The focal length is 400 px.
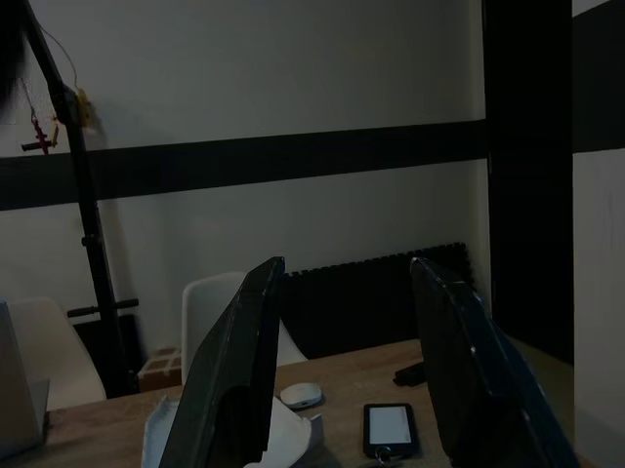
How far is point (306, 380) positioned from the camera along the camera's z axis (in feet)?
2.234

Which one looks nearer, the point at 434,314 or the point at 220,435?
the point at 220,435

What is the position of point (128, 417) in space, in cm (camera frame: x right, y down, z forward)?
(-30.1, 30.4, 63.8)

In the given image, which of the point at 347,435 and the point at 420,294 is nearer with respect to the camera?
the point at 420,294

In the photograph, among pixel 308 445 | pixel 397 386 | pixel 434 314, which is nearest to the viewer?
pixel 434 314

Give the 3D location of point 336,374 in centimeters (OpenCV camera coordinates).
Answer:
(4.2, 25.2, 69.3)

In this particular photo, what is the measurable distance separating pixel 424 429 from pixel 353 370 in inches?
7.93

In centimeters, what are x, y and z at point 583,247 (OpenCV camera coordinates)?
(48.0, 2.6, 68.7)

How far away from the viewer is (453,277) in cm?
8.8

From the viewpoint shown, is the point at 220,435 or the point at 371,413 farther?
the point at 371,413

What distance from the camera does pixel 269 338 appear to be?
80 mm

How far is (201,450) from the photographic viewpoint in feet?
0.193

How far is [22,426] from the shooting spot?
22.91 inches

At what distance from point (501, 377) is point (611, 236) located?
0.739 metres

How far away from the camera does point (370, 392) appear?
0.623 metres

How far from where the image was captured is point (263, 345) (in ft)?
0.247

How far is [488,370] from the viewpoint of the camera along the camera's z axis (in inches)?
2.67

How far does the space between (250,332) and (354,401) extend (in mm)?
586

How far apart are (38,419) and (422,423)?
577 mm

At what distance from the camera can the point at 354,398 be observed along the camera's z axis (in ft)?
2.000

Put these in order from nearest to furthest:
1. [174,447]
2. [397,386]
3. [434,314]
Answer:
[174,447] → [434,314] → [397,386]

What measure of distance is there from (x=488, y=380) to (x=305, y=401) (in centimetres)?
58.2
